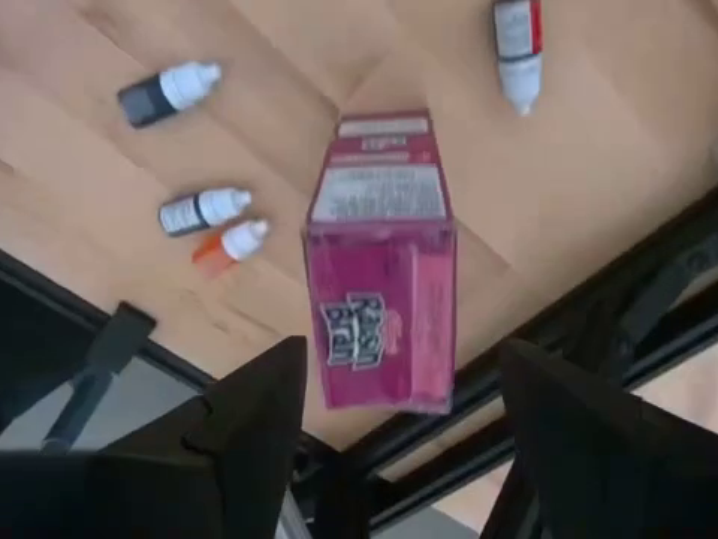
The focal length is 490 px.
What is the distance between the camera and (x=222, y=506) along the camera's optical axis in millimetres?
61

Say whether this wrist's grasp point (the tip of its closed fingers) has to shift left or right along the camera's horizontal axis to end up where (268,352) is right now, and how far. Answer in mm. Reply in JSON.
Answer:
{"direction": "left", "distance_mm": 30}

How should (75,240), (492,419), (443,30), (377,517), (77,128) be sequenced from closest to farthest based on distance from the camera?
1. (443,30)
2. (77,128)
3. (75,240)
4. (492,419)
5. (377,517)

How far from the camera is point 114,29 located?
0.216 metres

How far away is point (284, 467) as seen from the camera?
0.088 metres

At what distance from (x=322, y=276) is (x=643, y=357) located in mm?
230

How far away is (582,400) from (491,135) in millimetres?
184

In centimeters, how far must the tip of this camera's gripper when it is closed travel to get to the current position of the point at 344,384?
5.4

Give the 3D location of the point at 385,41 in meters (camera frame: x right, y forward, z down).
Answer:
(0.012, 0.213, -0.100)

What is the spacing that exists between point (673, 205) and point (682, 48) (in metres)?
0.078

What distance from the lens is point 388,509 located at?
371 mm

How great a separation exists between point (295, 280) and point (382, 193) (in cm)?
15.1

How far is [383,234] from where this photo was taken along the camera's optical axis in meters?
0.127

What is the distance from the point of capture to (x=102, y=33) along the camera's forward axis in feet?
0.712

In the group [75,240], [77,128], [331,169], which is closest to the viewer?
[331,169]

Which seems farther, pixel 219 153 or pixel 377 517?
pixel 377 517

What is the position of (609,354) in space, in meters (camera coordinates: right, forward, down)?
(0.125, 0.238, 0.042)

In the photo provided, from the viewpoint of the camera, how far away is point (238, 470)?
0.066 meters

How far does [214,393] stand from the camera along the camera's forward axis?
0.077 m

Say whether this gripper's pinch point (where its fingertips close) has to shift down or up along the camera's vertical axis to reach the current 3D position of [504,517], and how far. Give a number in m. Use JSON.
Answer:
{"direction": "down", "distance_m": 0.093}

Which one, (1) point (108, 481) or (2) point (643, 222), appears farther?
(2) point (643, 222)

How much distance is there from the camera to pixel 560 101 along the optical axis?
0.731 ft

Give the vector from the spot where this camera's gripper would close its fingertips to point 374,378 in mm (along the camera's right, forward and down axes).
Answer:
(-7, 46, 15)

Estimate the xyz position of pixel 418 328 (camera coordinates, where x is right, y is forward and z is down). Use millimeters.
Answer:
(17, 143, 17)

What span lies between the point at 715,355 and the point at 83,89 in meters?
0.384

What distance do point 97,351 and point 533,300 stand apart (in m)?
0.274

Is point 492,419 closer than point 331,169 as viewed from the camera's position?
No
